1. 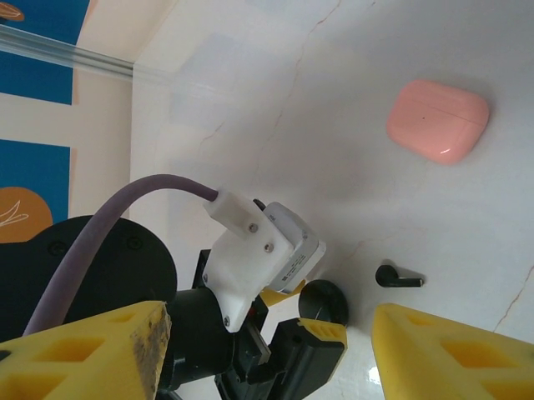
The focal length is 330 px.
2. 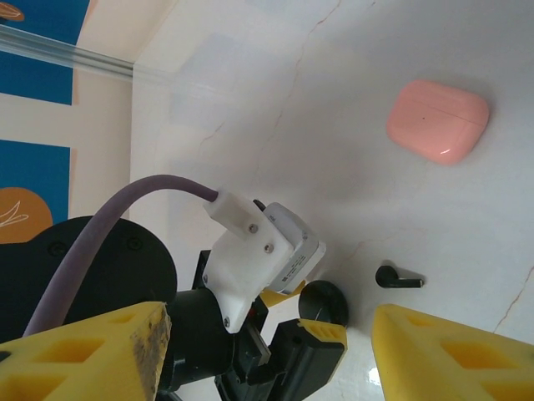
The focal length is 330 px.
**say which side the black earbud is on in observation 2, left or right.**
right

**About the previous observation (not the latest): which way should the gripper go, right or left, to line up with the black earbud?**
right

